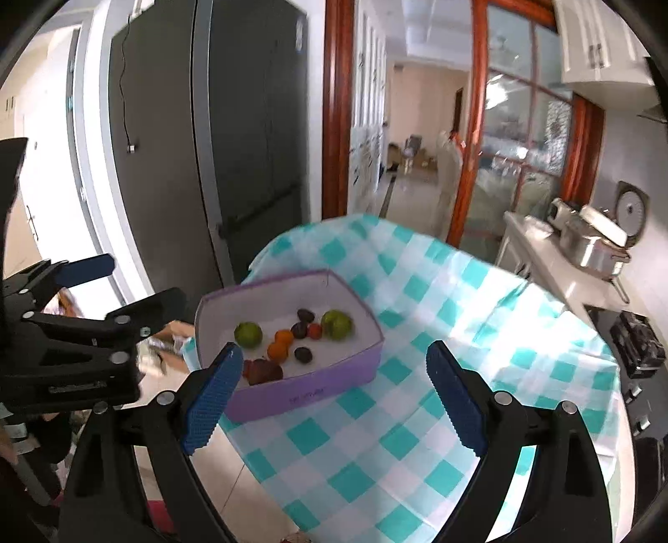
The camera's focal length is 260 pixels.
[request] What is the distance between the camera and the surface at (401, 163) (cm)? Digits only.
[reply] 503.1
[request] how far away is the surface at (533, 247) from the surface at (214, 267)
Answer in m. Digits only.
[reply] 1.234
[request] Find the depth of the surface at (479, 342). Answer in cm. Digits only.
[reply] 53.5
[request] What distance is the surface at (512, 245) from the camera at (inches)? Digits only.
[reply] 41.1
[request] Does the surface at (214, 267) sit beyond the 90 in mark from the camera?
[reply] no
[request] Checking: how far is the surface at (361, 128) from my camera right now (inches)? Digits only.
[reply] 73.1
